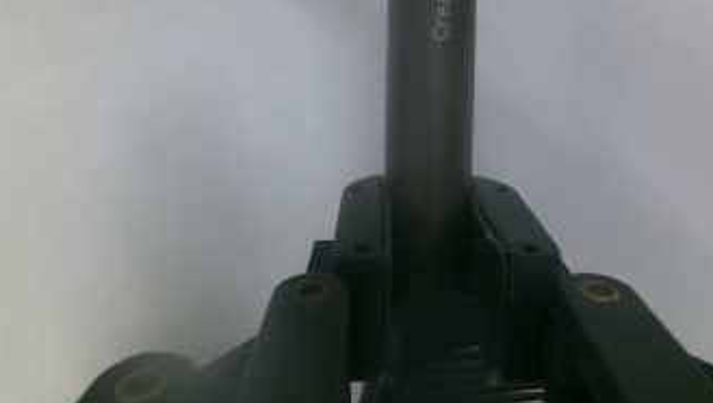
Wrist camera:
closer to viewer the pen near (430,89) vs point (165,265) ... The pen near (430,89).
distance from camera to point (707,105) ... 14.5 cm.
depth at point (102,388) ... 5.9 cm.
line length the pen near (430,89) to point (165,265) ... 11.4 cm.
which nearer point (627,42) or point (393,345) ... Point (393,345).
